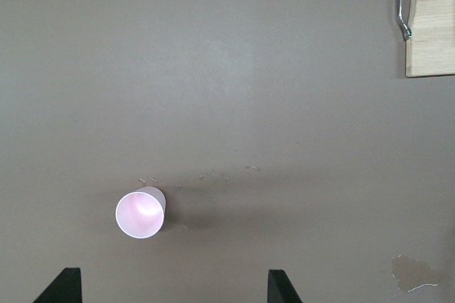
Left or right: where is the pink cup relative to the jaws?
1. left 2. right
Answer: 1. left
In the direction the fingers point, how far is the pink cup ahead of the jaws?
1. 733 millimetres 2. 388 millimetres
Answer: 2. 388 millimetres
